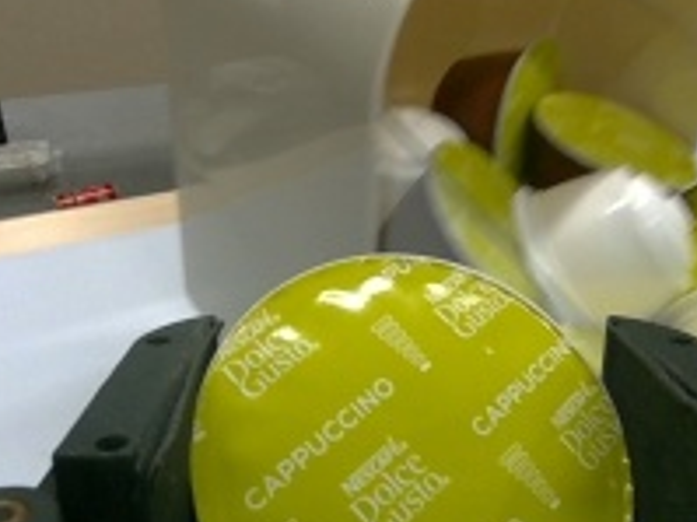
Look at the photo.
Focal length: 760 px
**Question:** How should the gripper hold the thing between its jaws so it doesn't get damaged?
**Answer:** Grip it gently by the sides and avoid pressing on the thin foil lid.

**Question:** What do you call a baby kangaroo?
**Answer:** A joey

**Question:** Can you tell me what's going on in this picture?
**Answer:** A dark two-jawed gripper holds a green Nescafé Dolce Gusto cappuccino capsule, with more capsules in a container behind it.

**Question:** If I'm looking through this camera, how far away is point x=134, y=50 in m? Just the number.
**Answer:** 1.439

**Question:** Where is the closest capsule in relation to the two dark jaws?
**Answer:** Between them

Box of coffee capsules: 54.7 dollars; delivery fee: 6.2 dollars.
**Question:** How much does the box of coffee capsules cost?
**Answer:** The box of coffee capsules costs 54.7 dollars.

